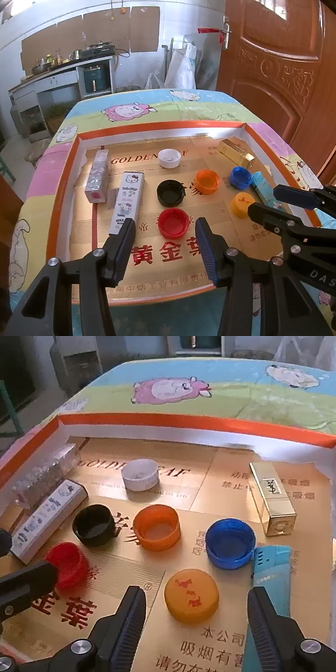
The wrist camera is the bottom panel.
Q: From this photo, how wide is the white cap at pixel 140,474? No need to be exact.
A: The estimated width of the white cap at pixel 140,474 is 3 cm.
Q: gripper aperture needed for the yellow cap at pixel 192,596? No need to be exact.
A: The estimated width of the yellow cap at pixel 192,596 is 3 cm.
